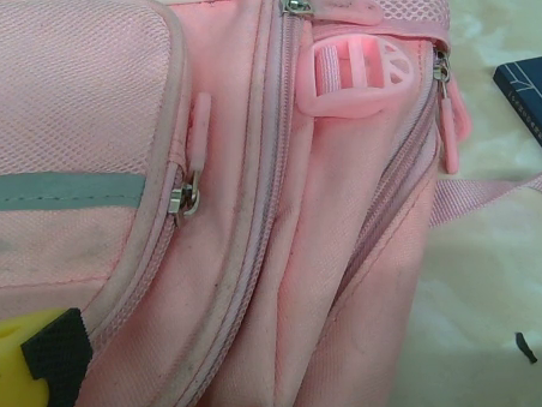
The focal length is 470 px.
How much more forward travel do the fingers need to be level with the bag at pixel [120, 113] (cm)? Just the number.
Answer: 6.1
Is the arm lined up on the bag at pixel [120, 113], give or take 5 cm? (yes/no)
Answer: no
